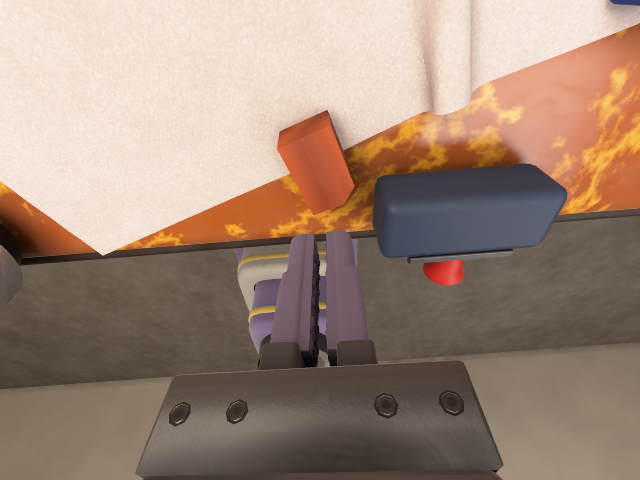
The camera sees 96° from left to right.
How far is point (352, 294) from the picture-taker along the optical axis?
0.312 ft

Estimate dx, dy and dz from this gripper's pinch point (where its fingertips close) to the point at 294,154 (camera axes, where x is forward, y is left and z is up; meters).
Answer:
(0.063, 0.018, 0.060)

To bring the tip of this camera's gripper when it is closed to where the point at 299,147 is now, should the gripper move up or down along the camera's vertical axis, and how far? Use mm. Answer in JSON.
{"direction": "up", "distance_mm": 64}

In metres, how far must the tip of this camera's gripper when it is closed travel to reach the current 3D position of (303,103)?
0.122

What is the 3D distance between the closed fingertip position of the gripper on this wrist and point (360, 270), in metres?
1.301

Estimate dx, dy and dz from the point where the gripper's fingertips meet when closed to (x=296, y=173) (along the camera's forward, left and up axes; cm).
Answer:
(7.3, 1.8, 4.9)

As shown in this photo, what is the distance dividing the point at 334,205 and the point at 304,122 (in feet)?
0.208

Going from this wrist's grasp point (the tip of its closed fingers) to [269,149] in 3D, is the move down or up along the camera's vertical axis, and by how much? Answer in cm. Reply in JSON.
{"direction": "up", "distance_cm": 7.2}

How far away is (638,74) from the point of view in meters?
0.199

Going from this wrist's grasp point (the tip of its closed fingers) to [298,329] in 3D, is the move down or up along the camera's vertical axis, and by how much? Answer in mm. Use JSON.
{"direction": "down", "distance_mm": 24}

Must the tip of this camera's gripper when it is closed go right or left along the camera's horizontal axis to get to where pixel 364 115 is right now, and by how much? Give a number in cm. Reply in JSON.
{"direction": "right", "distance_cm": 3.1}

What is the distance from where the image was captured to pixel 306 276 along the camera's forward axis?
10.5 centimetres

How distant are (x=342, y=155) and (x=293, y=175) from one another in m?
0.037

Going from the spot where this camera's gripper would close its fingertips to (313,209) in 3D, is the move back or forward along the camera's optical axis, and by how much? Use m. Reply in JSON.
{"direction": "forward", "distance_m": 0.094}

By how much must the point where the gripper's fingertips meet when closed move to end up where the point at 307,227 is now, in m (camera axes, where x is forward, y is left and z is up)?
(0.145, 0.013, 0.015)

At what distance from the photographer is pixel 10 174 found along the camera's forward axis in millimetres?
227

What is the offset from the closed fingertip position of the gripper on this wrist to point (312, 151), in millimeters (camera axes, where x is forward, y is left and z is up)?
(63, 6, 62)

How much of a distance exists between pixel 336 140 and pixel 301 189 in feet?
0.143

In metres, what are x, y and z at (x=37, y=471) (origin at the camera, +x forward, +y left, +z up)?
(1.687, 1.645, -1.348)

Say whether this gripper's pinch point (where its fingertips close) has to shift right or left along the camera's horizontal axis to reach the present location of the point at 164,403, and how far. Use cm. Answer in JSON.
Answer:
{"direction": "left", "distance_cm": 3.6}
